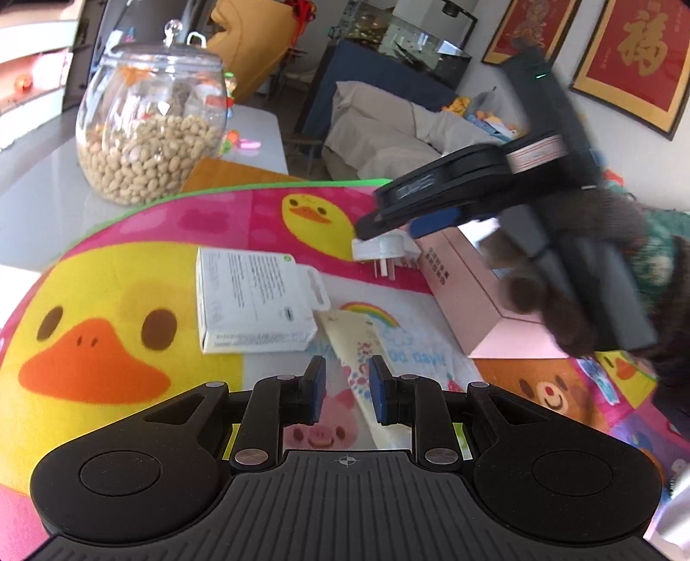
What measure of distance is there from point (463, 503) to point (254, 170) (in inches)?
17.55

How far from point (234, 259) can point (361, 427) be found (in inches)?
5.13

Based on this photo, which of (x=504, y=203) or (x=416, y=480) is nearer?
(x=416, y=480)

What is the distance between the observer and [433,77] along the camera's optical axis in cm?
210.1

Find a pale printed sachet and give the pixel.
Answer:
[362,350]

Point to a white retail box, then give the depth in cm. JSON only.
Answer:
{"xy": [255, 298], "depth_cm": 18.5}

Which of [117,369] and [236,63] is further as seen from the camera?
[236,63]

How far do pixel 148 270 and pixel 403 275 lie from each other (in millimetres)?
237

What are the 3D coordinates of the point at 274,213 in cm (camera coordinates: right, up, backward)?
(-7.2, 7.2, -31.6)

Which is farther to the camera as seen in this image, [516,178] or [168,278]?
[168,278]

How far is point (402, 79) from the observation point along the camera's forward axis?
189.1 cm

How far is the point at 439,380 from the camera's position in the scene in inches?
9.07

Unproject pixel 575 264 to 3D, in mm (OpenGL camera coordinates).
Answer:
(118, 10, -135)

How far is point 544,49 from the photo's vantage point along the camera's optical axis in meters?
1.29

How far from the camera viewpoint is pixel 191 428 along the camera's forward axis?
2.59 inches

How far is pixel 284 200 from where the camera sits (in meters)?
0.34

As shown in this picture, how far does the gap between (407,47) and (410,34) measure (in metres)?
0.11

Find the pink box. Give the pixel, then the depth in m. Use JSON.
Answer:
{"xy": [466, 294], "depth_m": 0.276}

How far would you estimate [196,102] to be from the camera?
419 mm

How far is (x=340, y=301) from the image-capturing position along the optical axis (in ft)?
0.83

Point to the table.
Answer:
(35,181)
